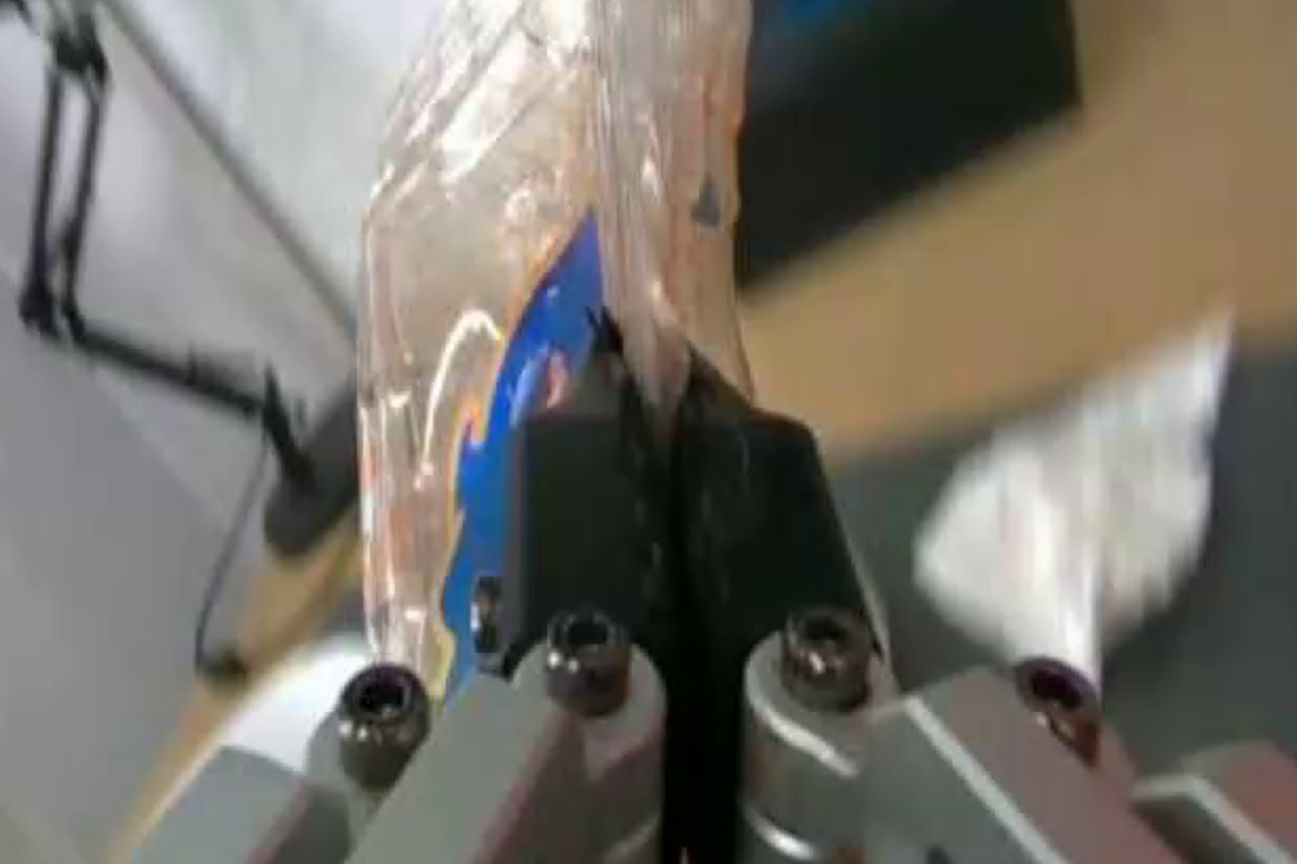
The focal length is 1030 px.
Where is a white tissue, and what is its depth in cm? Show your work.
Pixel: (1065, 531)
Edge pixels: (978, 637), (1230, 327)
Span in the image = sqrt((1230 - 978)^2 + (637 - 327)^2) = 400 px
Physical span: about 13.9 cm
Depth = focal length * physical span / span in the image = 1030 * 13.9 / 400 = 35.8 cm
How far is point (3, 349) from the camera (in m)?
1.182
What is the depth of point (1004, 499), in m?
0.372
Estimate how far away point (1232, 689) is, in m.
0.311
